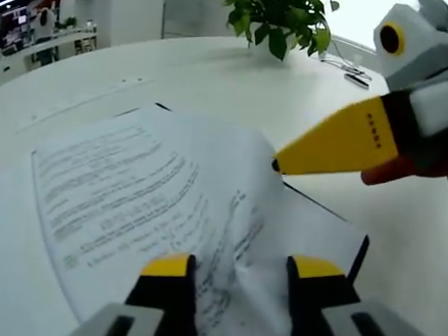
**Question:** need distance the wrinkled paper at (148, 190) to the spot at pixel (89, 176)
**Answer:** 6.2 centimeters

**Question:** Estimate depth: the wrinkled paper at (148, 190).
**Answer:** 16.4 centimeters

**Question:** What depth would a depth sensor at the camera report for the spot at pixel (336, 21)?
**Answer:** 158.1 centimeters

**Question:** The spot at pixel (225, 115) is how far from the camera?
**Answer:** 29.6 centimeters

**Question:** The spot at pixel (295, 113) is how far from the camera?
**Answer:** 32.9 centimeters

